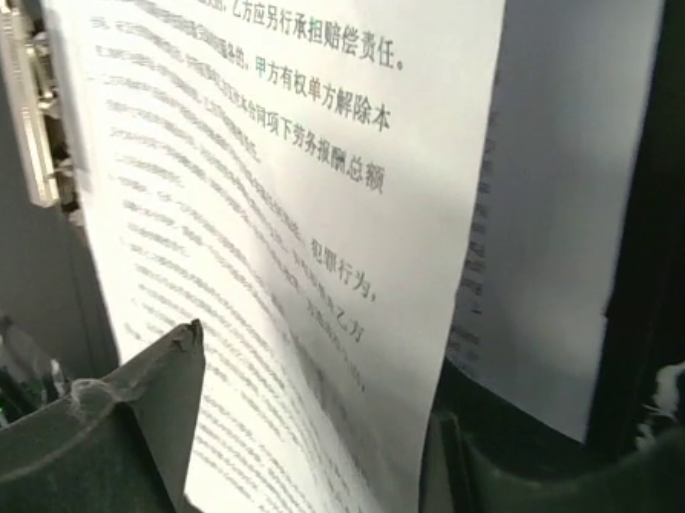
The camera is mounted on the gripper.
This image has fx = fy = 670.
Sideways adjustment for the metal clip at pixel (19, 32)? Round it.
9 cm to the left
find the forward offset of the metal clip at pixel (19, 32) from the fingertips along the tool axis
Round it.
12 cm
